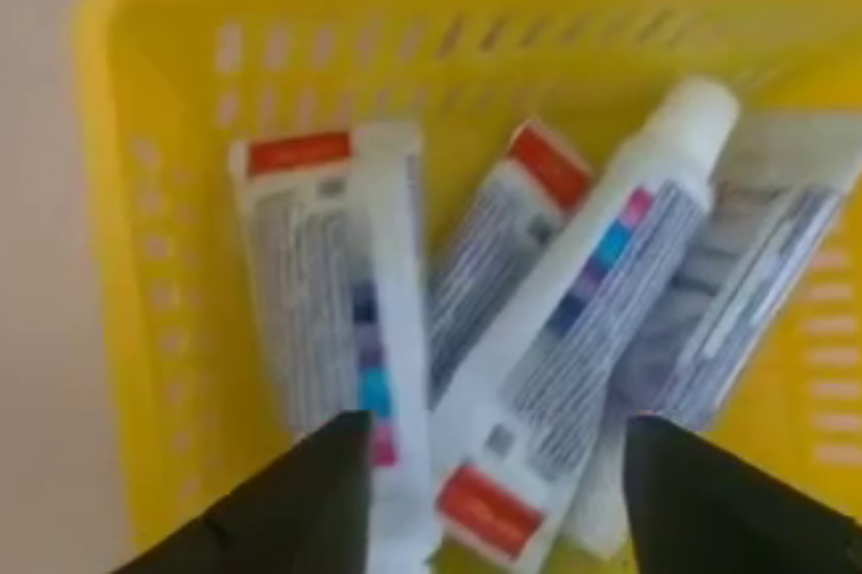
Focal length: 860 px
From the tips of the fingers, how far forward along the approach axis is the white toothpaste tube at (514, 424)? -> Approximately 3.8 centimetres
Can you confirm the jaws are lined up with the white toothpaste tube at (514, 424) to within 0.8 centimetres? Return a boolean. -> False
